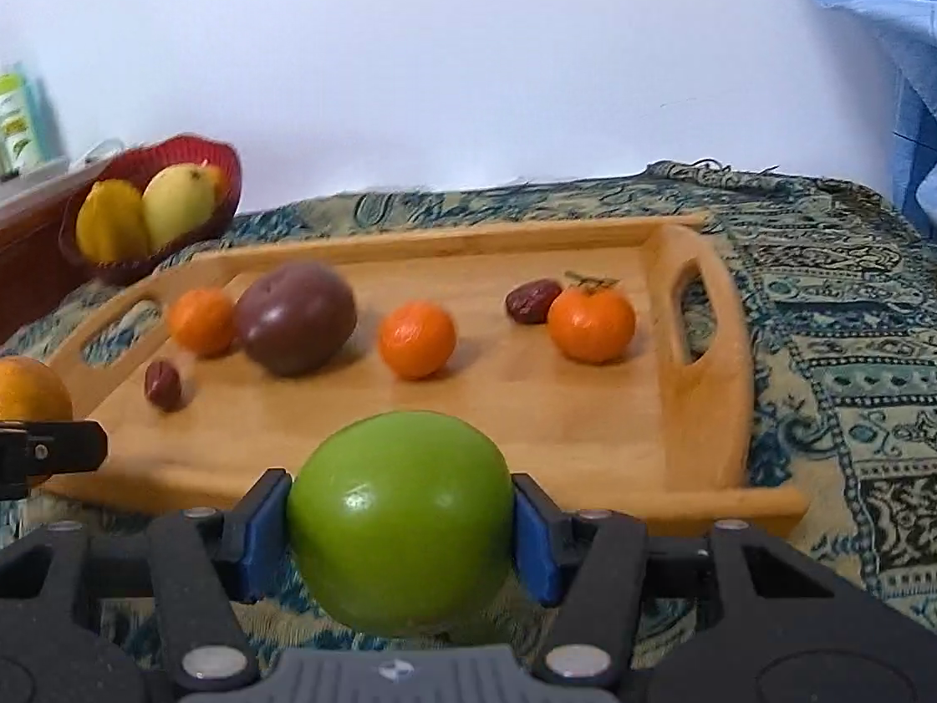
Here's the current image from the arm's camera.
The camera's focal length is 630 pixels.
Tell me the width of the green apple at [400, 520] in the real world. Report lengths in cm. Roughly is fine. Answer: 5 centimeters
